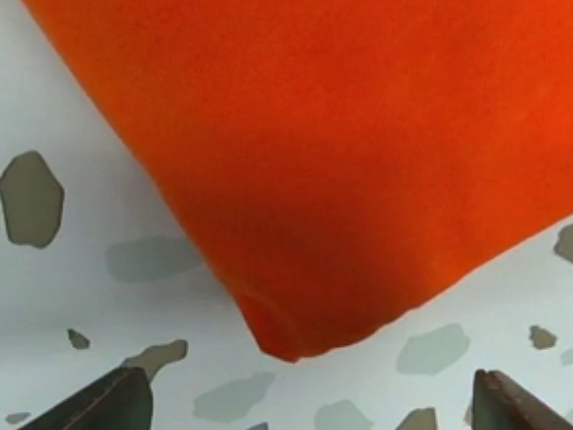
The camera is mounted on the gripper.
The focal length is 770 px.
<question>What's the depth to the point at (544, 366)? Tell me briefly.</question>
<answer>Close to 20.1 cm.</answer>
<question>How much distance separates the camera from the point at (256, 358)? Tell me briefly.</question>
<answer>Around 18.2 cm.</answer>
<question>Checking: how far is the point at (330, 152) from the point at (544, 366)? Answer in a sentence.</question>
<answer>The distance is about 9.5 cm.</answer>
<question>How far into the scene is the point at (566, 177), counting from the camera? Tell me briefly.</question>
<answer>Around 16.6 cm.</answer>
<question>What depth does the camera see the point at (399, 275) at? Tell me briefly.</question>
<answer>16.8 cm or so.</answer>
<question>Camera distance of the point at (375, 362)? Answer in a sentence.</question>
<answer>It's 18.9 cm away.</answer>
